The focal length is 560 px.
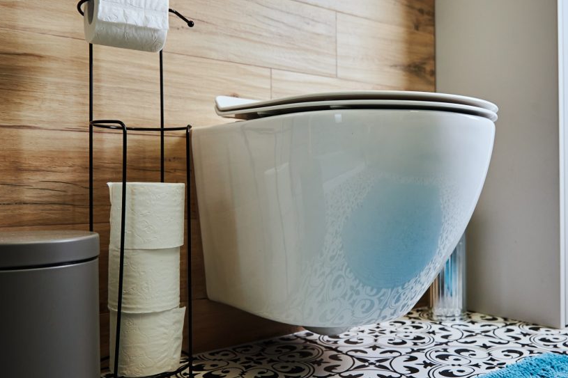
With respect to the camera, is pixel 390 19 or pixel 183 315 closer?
pixel 183 315

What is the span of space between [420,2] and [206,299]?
1.12 m

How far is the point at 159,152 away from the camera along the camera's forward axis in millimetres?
1222

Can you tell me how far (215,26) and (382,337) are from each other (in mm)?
845

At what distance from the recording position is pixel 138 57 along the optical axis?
1.19 meters

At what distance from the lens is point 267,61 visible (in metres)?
1.39

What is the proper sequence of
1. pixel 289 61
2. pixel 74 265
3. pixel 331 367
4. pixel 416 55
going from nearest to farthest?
pixel 74 265 → pixel 331 367 → pixel 289 61 → pixel 416 55

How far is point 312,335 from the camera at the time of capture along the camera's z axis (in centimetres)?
141

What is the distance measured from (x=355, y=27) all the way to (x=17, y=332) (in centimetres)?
118

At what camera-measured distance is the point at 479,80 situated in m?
1.61

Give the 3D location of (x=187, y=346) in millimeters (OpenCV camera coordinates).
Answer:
(-215, 350, 1253)

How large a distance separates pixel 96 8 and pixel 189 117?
1.22 ft

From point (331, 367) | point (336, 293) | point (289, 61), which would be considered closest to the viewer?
point (336, 293)

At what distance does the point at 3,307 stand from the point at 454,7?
4.89 feet

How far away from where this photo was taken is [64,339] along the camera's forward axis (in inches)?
30.0

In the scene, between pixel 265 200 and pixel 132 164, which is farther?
pixel 132 164

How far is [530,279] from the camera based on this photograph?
1.49 meters

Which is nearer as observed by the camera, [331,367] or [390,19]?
[331,367]

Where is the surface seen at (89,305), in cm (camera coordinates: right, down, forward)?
(-28, 17, 81)

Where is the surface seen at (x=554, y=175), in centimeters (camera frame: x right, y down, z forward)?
(71, -4, 144)

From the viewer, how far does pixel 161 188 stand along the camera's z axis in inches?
38.7

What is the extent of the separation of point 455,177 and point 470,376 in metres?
0.41

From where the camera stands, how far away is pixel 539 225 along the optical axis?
1.47 metres
